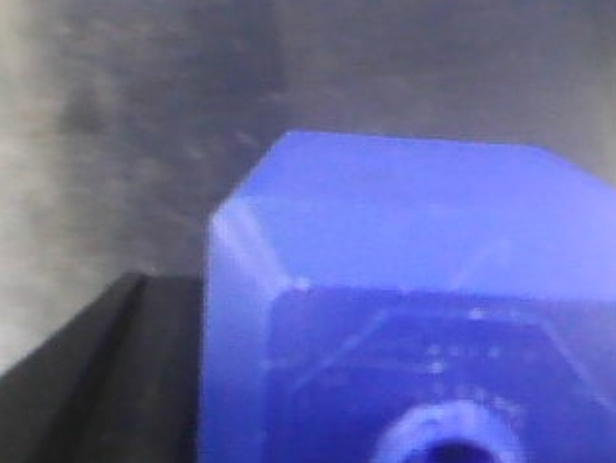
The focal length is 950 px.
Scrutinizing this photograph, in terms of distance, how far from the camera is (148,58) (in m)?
0.33

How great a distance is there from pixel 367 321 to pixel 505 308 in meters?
0.01

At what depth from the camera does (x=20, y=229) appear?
302 mm

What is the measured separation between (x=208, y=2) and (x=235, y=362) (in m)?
0.28

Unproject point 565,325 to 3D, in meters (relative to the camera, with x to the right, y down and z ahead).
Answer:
(0.021, 0.008, 0.077)

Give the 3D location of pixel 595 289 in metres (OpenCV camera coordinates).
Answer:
(0.024, 0.005, 0.077)

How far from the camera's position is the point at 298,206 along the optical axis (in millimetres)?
89

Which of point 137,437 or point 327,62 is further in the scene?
point 327,62

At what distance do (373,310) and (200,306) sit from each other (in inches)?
1.29

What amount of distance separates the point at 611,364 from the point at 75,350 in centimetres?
5.0

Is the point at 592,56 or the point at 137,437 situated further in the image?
the point at 592,56

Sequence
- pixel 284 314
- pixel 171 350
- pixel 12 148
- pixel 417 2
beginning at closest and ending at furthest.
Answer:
pixel 284 314 → pixel 171 350 → pixel 12 148 → pixel 417 2

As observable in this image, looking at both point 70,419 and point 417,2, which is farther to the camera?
point 417,2

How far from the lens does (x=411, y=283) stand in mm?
77

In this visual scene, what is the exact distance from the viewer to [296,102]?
324 mm

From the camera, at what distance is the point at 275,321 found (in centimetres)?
7.6

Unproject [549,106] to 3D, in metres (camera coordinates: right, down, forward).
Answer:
(0.085, -0.044, 0.326)

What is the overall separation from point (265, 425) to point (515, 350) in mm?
21

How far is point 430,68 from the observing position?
333 mm

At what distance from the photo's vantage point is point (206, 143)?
317 mm

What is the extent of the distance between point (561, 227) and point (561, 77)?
26.0cm

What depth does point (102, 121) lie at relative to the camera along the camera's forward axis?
0.32 m

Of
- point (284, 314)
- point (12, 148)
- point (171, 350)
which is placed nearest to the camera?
point (284, 314)
